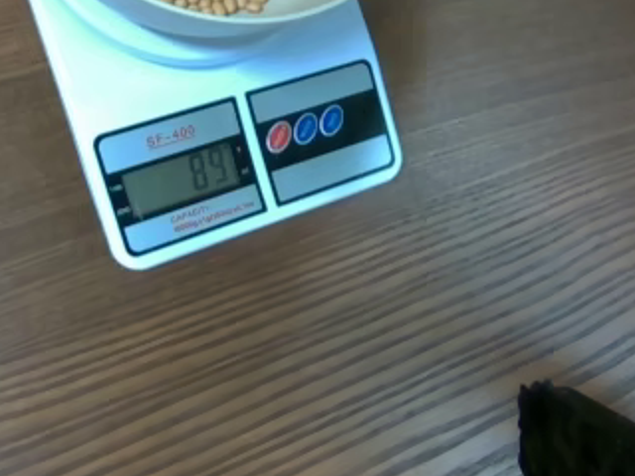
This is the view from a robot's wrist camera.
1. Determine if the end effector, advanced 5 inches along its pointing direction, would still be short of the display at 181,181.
Yes
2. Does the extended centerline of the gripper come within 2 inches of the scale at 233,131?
Yes
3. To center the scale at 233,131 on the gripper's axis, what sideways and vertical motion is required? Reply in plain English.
Aligning the claw with the scale at 233,131 in the gripper's own frame takes 0.1 inches to the left and 1.4 inches down.
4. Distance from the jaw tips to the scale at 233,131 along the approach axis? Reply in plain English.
8.2 inches along the approach axis.
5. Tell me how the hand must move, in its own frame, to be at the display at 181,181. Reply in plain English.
You'd move 1.0 inches to the left, 2.1 inches down and 7.5 inches forward.
